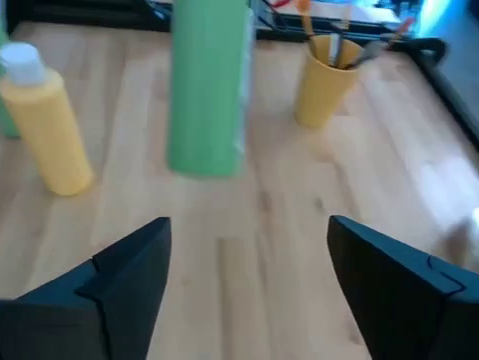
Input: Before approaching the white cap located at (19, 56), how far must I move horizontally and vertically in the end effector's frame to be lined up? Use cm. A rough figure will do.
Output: left by 17 cm, up by 6 cm
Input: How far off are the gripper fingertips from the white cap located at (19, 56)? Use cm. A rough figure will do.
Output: 24 cm
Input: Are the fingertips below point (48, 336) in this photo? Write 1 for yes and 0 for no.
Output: 0
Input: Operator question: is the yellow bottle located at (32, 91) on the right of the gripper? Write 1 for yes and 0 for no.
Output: 0
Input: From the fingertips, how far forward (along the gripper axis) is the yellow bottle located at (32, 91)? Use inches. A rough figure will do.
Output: 7 in
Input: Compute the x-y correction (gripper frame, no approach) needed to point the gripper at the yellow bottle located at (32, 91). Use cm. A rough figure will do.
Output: left by 17 cm, up by 3 cm
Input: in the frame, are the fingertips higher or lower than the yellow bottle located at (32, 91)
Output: lower
